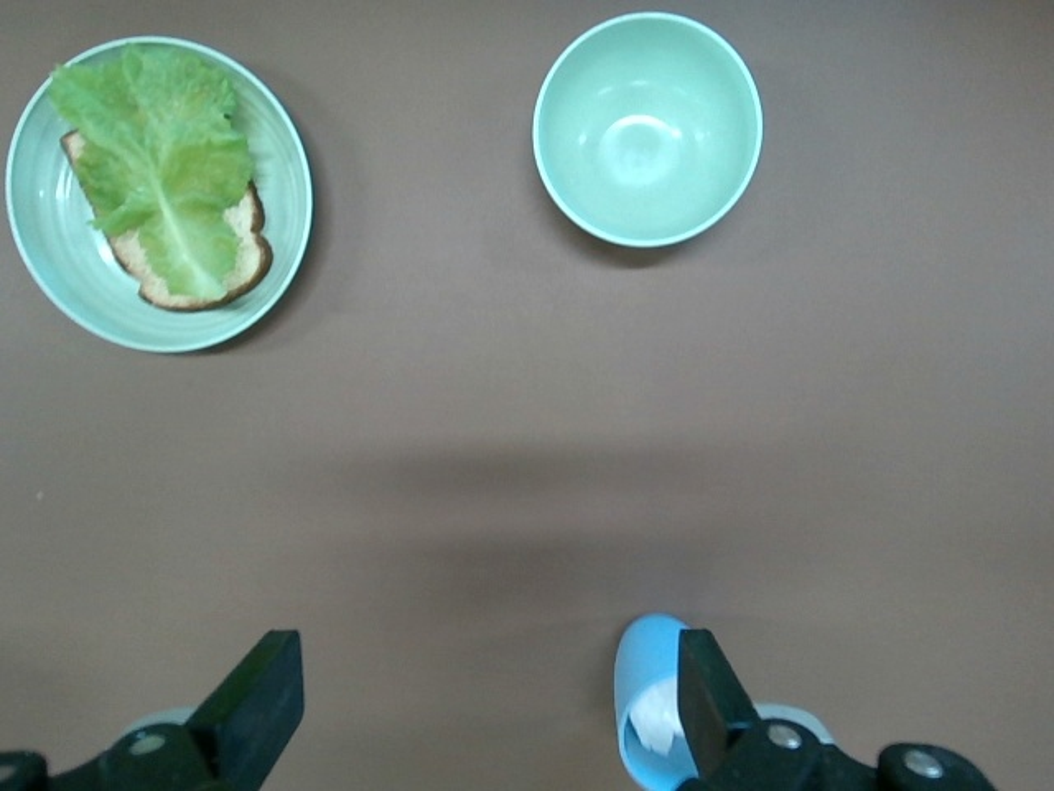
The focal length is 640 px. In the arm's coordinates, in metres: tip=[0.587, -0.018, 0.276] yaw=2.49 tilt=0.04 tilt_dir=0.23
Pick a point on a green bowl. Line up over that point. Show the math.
Green bowl: pixel (649, 106)
Spot straight below the gripper: (527, 443)
Error right in the picture ~ 0.084 m
Error up in the picture ~ 0.221 m
Picture right, in the arm's axes = (cos(yaw), sin(yaw)) = (cos(2.49), sin(2.49)) = (-0.795, 0.606)
Picture up, in the arm's axes = (-sin(yaw), cos(yaw)) = (-0.606, -0.795)
Move = error right * picture right + error up * picture up = 0.084 * (-0.795, 0.606) + 0.221 * (-0.606, -0.795) = (-0.201, -0.125) m
New position = tip + move = (0.587, -0.018) + (-0.201, -0.125) = (0.386, -0.143) m
Length of the move = sqrt((-0.201)**2 + (-0.125)**2) = 0.237 m
Lined up before the move (within 0.02 m)? 0.237 >= 0.02, so no
